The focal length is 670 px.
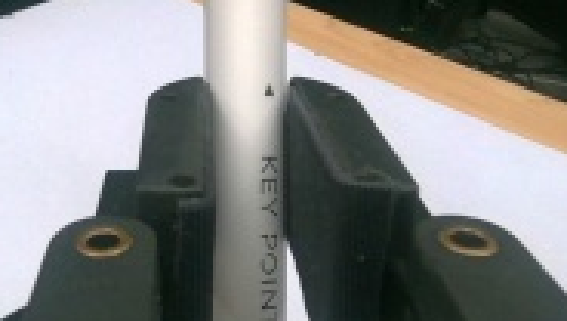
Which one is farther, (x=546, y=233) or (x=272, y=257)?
(x=546, y=233)

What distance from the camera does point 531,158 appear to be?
401mm

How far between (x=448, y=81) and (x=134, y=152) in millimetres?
249

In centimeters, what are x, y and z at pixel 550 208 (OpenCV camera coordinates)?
(13.2, 2.3, 36.8)

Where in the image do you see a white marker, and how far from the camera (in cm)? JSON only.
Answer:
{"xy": [248, 106], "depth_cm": 9.0}

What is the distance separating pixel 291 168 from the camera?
9.3cm

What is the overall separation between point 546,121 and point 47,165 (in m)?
0.32

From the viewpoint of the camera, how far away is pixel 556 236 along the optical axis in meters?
0.35

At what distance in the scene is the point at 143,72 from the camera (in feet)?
1.43

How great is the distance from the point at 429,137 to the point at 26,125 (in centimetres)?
23.5

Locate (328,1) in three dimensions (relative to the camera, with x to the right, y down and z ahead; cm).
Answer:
(11.1, -40.7, 172.2)

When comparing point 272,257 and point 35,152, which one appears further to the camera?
point 35,152

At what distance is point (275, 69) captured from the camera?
0.09m

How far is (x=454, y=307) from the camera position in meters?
0.06

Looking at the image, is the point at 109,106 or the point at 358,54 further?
the point at 358,54

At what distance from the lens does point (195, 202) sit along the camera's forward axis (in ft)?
0.23

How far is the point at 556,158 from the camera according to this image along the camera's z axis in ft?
1.32

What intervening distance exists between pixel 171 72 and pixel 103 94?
0.170ft
